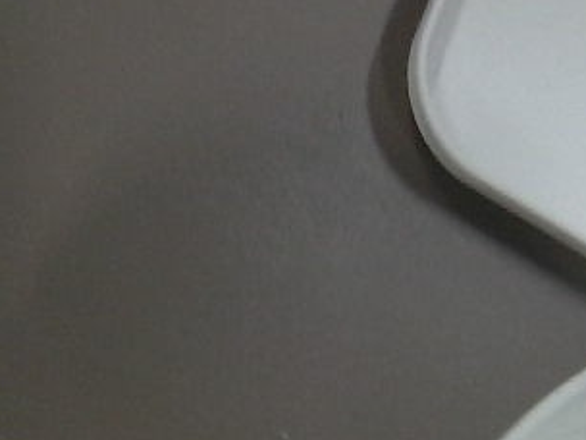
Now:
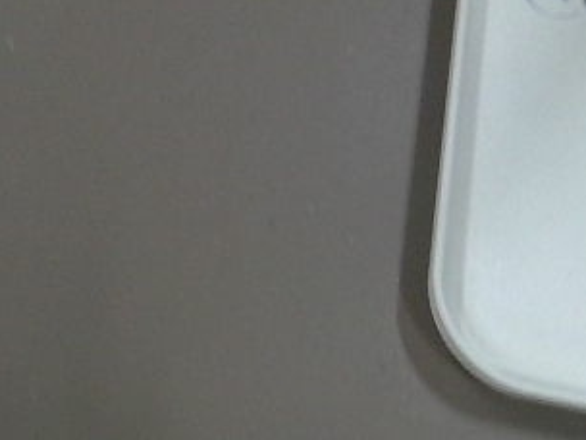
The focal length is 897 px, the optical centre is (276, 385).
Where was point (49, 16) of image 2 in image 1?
out of view
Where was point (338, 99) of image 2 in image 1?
out of view
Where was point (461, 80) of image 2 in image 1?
out of view
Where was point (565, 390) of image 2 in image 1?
[510, 193]
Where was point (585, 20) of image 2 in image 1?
out of view
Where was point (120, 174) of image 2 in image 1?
out of view
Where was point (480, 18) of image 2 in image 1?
out of view
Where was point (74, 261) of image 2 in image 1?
out of view
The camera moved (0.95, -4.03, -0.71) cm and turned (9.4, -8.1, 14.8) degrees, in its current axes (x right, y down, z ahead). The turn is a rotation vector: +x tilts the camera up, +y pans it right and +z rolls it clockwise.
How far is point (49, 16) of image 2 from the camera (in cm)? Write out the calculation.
In image 1: out of view, so can't triangulate
Depth ≈ 29.8 cm
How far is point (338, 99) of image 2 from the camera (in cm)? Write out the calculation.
In image 1: out of view, so can't triangulate
Depth ≈ 31.6 cm
